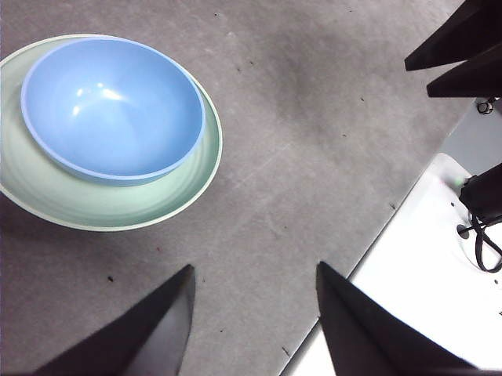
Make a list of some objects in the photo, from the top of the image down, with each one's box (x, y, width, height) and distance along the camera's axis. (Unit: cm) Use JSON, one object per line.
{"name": "light green plate", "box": [0, 34, 222, 197], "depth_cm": 28.7}
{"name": "blue bowl", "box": [20, 37, 186, 149], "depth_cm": 33.9}

